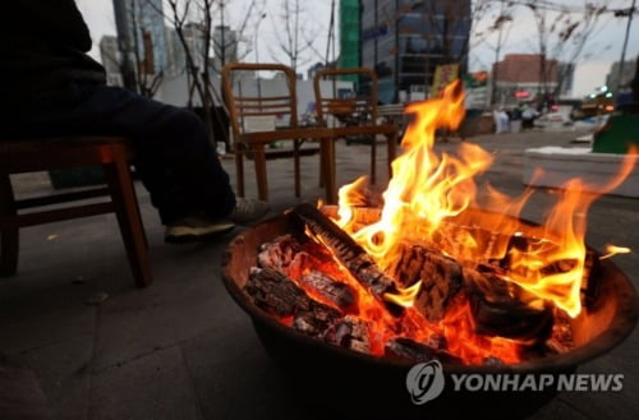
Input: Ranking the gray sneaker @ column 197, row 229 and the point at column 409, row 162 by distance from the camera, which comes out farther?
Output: Of the gray sneaker @ column 197, row 229 and the point at column 409, row 162, the more distant from the viewpoint is the gray sneaker @ column 197, row 229.
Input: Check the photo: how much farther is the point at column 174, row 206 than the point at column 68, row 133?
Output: Depth-wise, the point at column 174, row 206 exceeds the point at column 68, row 133 by 0.25 metres.
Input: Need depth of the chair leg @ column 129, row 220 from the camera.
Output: The chair leg @ column 129, row 220 lies at roughly 1.15 metres from the camera.
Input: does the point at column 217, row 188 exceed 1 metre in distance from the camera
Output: yep
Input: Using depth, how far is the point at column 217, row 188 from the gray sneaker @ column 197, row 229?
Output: The vector from the point at column 217, row 188 to the gray sneaker @ column 197, row 229 has a length of 0.15 metres.
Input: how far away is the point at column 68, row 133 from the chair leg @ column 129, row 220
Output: The distance from the chair leg @ column 129, row 220 to the point at column 68, row 133 is 0.26 metres.
